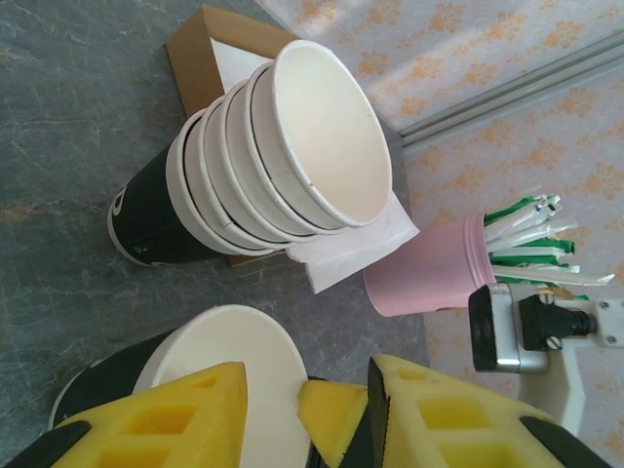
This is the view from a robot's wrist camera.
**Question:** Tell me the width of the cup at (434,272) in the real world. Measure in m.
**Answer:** About 0.097 meters

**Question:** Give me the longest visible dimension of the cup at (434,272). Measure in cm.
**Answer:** About 15.4 centimeters

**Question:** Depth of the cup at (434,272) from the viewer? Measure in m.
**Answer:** About 0.450 meters

